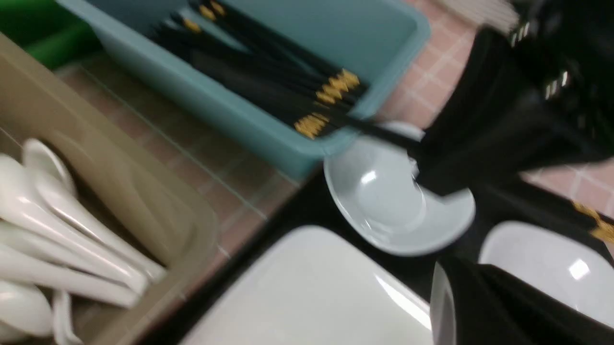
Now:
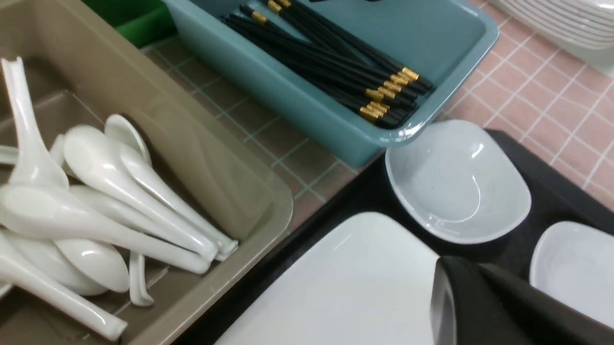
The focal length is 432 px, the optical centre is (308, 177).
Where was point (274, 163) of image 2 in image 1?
[209, 180]
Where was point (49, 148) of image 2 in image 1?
out of view
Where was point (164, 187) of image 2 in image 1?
[87, 216]
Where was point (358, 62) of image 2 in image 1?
[297, 68]
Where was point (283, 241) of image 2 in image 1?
[221, 263]
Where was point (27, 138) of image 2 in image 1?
out of view
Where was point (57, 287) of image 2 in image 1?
out of view
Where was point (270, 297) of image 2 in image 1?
[207, 325]
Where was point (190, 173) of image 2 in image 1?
[115, 199]
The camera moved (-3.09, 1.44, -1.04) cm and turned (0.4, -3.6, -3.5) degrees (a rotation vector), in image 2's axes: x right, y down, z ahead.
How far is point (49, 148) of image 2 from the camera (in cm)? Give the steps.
Same point in image 1: out of view, so can't triangulate
Estimated depth: about 37.6 cm
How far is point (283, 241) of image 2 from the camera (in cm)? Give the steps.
Same point in image 1: (221, 263)
Lens distortion: small
Without the rotation = (221, 263) rotated by (-0.4, 3.6, 3.5) degrees = (244, 261)
Parallax in x = 244 - 283 = -39 px
Pixels from centre = 244 - 308 = -64 px
Depth = (focal length * move right - pixels from centre * move ahead) / parallax = (432 * (-3.09) - (-64) * (-1.04)) / (-39) = (-1334.88 - 66.56) / (-39) = -1401.44 / (-39) = 35.9 cm
